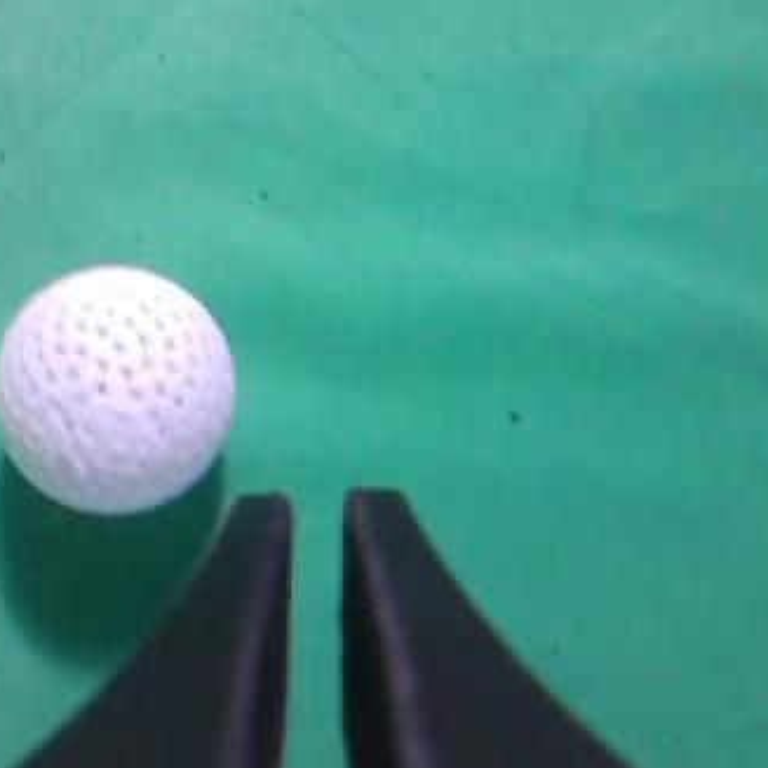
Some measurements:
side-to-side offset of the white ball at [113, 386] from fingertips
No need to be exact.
left 3 cm
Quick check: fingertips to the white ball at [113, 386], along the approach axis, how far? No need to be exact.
5 cm
